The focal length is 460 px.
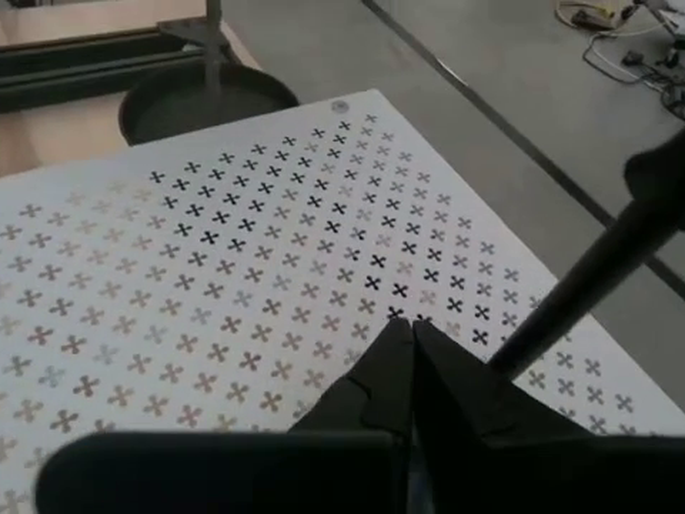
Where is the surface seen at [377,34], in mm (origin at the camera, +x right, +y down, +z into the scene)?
(181, -1128, 2361)

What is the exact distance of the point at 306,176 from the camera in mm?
216

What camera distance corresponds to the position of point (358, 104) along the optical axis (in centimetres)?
25.3

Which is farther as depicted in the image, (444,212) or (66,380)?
(444,212)

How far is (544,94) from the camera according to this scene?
7.285 feet

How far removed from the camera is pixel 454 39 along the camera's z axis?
2.43 meters

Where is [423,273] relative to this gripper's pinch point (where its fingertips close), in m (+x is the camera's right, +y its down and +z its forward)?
(0.017, -0.013, 0.082)

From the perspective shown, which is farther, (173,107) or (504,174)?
(504,174)

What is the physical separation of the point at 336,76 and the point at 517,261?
2.06 m

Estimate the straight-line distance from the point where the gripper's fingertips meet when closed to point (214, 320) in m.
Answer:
0.09

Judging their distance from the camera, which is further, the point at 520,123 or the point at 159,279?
the point at 520,123

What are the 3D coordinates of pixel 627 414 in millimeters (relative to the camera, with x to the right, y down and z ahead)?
(103, 57, 161)

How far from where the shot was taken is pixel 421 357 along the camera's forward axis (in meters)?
0.08

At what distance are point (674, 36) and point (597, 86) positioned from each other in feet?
2.25

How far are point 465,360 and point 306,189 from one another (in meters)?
0.15

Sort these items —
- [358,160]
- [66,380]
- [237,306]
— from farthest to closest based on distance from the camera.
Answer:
[358,160], [237,306], [66,380]

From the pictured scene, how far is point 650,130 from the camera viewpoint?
214.9 cm

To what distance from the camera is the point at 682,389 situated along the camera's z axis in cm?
131.5

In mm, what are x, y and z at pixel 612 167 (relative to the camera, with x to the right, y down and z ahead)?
(1166, -384, 1937)

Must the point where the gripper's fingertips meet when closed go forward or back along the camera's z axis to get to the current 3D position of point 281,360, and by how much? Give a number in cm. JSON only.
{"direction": "forward", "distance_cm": 5.3}

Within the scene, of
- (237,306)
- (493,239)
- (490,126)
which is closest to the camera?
(237,306)

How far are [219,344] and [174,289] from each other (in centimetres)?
2.9

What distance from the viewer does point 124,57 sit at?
19.35 inches

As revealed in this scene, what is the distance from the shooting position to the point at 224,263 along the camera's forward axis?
0.18m

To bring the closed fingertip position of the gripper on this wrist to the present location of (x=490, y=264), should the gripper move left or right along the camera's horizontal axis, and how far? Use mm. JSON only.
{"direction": "right", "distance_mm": 47}

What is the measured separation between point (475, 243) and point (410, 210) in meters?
0.03

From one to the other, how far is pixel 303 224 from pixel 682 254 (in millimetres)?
1946
